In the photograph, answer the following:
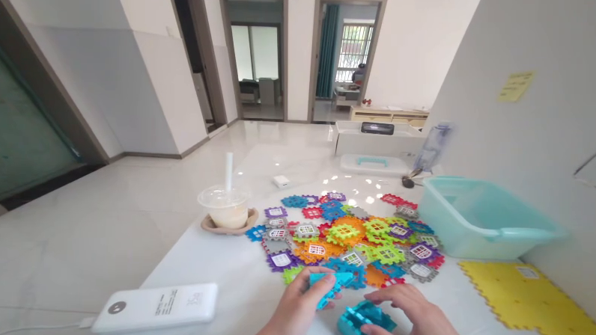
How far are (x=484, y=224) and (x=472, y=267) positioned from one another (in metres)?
0.18

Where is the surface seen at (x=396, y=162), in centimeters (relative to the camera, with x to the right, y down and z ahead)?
(39.9, -2.0, 93.1)

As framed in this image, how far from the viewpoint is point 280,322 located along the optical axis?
22.8 centimetres

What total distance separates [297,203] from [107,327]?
0.44 meters

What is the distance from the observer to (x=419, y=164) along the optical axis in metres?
0.87

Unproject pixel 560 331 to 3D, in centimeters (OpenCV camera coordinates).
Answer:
(38.7, 31.7, 27.9)

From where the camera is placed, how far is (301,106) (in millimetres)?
4308

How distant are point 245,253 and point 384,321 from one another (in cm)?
28.2

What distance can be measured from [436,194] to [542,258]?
0.788 feet

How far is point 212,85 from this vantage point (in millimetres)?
3676

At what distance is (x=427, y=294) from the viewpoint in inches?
14.69

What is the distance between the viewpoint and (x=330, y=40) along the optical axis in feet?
20.42

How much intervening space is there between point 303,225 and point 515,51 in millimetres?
730

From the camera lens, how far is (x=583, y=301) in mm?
319

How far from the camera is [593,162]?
1.191 ft

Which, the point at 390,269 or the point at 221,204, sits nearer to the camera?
the point at 390,269

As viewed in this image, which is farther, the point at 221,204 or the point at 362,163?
the point at 362,163

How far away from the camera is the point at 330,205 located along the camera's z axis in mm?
598

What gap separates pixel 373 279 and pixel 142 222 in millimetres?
1855

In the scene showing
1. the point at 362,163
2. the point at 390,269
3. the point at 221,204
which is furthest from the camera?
the point at 362,163

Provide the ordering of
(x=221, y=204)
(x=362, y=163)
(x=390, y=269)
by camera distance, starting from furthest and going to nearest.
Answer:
1. (x=362, y=163)
2. (x=221, y=204)
3. (x=390, y=269)

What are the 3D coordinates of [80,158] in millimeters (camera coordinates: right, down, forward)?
(-2299, -101, 2592)
